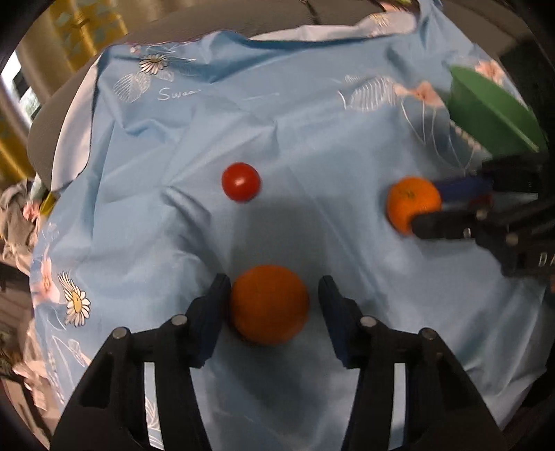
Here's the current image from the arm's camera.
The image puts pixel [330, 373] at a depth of 10.3 centimetres.
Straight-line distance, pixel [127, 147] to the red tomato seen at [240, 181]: 23.5 centimetres.
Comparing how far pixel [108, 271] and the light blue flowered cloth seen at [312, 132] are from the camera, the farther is the light blue flowered cloth seen at [312, 132].
